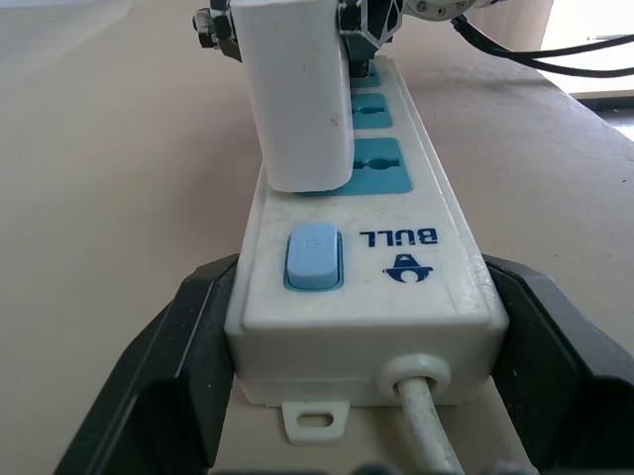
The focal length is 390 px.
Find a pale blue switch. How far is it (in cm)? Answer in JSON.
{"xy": [313, 259], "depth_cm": 8.8}
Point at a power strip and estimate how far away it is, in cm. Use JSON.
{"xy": [414, 309], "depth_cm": 7.9}
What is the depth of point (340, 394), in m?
0.094
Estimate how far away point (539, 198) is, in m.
0.164
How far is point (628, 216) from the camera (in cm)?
15.2
